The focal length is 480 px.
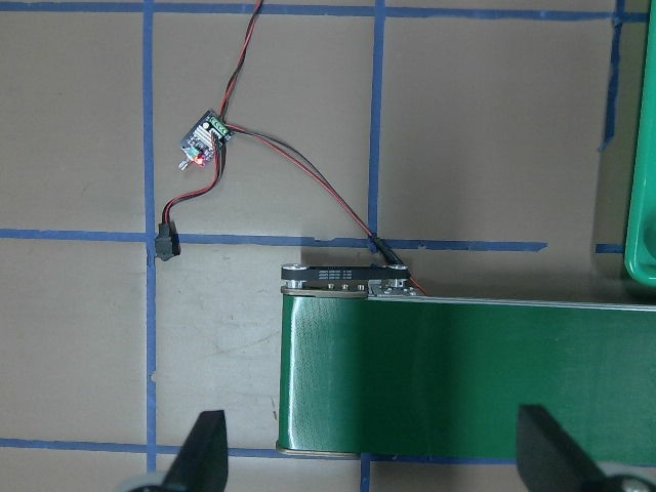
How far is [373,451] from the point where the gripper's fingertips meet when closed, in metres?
0.32

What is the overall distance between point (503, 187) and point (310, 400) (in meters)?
0.29

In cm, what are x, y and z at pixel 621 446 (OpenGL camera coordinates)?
(27.8, -19.0, -45.2)

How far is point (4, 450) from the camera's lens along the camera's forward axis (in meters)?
0.54

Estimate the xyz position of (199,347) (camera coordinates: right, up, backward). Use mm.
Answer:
(-144, -110, -523)

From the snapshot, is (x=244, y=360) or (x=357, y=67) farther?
(x=244, y=360)

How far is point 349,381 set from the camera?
0.45 m

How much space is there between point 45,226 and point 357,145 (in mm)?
347

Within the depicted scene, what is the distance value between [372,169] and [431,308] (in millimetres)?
159

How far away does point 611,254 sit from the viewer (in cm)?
50.6

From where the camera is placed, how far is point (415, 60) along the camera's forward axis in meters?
0.49

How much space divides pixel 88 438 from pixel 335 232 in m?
0.36

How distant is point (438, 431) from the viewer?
1.477 feet

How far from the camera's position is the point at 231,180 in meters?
0.51

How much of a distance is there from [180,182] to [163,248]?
0.07 metres

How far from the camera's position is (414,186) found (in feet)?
1.65

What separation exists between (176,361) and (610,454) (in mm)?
450

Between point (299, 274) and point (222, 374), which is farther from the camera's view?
point (222, 374)

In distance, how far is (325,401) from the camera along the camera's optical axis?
17.67 inches

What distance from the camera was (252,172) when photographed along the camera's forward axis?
0.50 m

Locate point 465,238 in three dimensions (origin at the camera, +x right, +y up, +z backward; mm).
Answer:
(144, 10, -507)

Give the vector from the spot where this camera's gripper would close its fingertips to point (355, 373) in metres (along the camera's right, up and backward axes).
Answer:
(0.011, -0.061, -0.287)

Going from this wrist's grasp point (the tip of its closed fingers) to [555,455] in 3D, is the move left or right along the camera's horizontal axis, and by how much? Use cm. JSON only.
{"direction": "right", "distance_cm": 4.4}

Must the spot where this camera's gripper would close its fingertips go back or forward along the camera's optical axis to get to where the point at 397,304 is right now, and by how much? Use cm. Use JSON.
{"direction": "forward", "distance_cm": 28.1}
